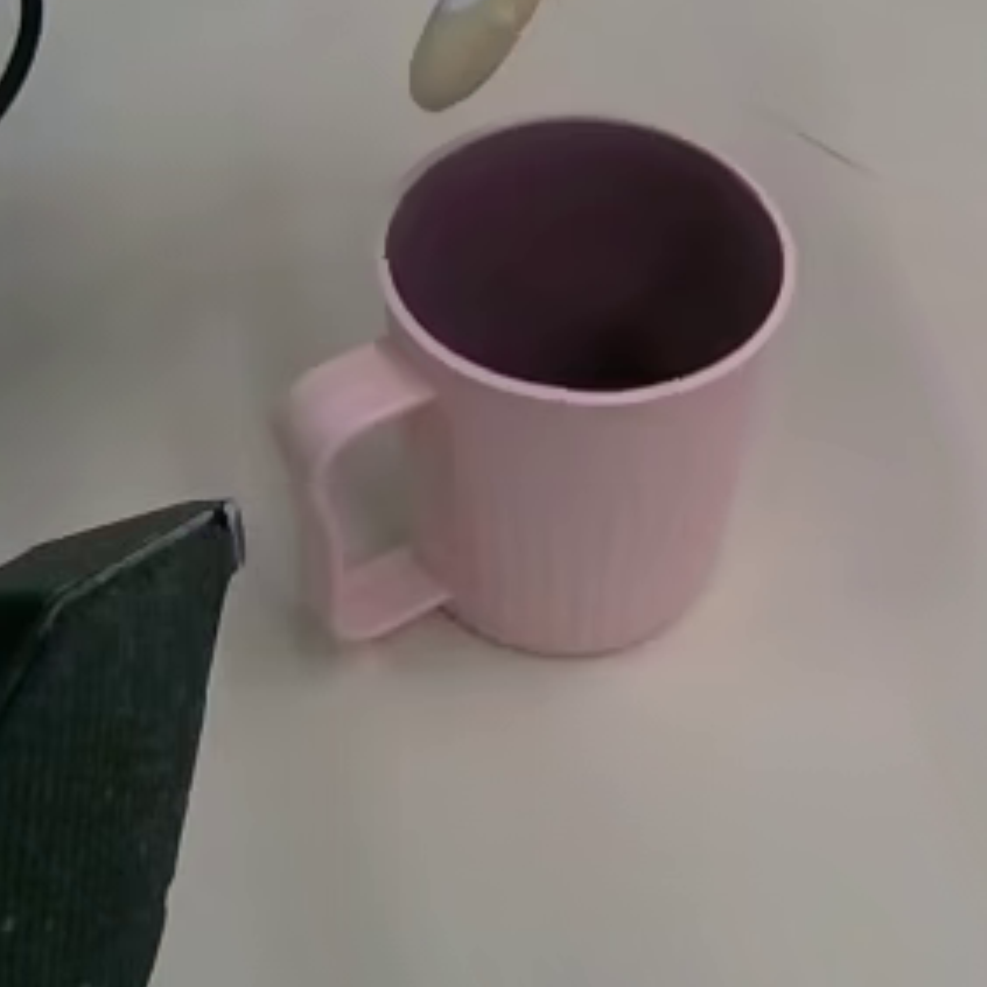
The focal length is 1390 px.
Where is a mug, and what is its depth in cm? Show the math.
Pixel: (589, 278)
Endpoints: (460, 621), (604, 120)
Span in pixels = √((604 − 460)² + (621 − 120)²) = 521 px
Real span ≈ 11.4 cm
Depth = focal length × real span / span in pixels = 1390 × 11.4 / 521 = 30.4 cm
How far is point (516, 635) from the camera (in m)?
0.306
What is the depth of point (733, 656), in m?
0.317
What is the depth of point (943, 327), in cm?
39.5
